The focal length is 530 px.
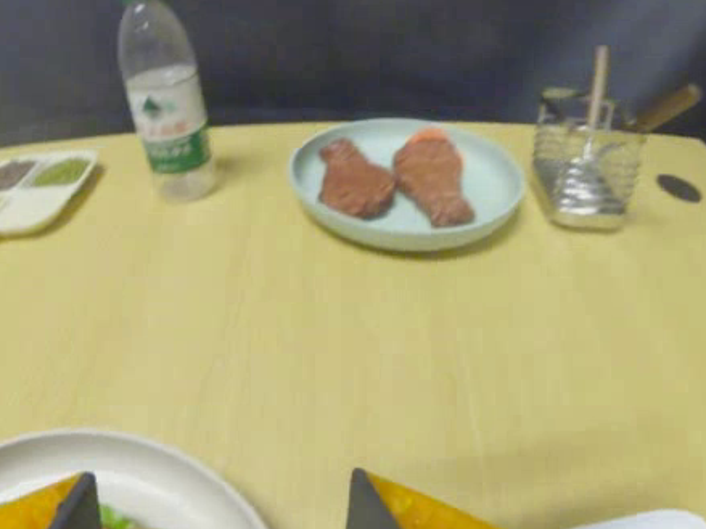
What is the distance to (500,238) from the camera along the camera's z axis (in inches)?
17.21

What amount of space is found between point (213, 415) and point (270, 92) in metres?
0.545

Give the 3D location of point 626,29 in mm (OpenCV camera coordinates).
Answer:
(402, -369, 596)

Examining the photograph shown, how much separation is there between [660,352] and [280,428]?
0.272m

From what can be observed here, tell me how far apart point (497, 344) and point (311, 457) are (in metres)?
0.149

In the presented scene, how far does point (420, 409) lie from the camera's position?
0.293 meters

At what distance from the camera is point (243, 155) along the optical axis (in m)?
0.566

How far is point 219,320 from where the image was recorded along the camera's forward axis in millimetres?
347

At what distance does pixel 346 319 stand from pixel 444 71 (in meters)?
0.481

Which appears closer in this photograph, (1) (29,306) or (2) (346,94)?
(1) (29,306)

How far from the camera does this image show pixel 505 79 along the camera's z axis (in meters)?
0.672

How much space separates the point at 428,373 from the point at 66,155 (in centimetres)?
49.6

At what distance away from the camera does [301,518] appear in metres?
0.232

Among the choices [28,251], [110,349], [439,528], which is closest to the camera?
[439,528]

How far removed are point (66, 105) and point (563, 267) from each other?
70.3cm

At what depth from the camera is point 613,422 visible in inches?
11.18

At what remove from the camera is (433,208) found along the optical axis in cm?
43.9

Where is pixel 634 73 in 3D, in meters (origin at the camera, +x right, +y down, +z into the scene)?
(0.422, -0.311, 0.638)

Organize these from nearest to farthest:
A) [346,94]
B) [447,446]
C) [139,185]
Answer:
[447,446] < [139,185] < [346,94]

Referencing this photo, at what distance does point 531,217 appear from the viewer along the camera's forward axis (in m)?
0.467

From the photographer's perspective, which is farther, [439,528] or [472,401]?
[472,401]

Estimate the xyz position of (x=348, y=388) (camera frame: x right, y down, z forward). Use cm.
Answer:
(-0.1, 8.3, 30.4)

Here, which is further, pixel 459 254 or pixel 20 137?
pixel 20 137
